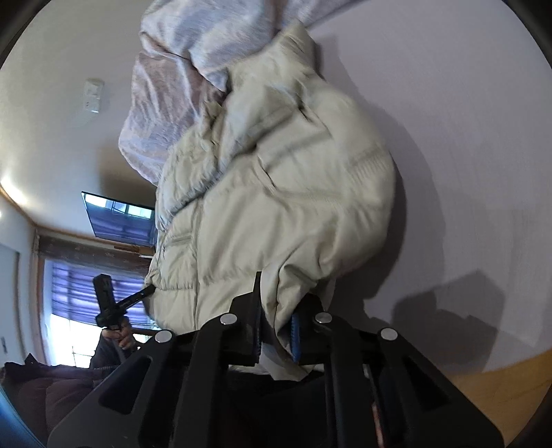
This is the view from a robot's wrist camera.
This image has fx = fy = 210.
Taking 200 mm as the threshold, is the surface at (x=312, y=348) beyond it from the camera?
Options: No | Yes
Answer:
No
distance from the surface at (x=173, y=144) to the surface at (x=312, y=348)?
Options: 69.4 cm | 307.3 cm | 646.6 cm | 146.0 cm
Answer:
69.4 cm
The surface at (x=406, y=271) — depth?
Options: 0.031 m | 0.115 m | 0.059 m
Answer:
0.115 m
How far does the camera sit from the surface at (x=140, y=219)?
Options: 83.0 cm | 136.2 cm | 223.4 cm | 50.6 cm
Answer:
223.4 cm
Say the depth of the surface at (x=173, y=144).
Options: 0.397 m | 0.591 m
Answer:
0.591 m
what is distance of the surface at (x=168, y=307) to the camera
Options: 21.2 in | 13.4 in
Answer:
13.4 in
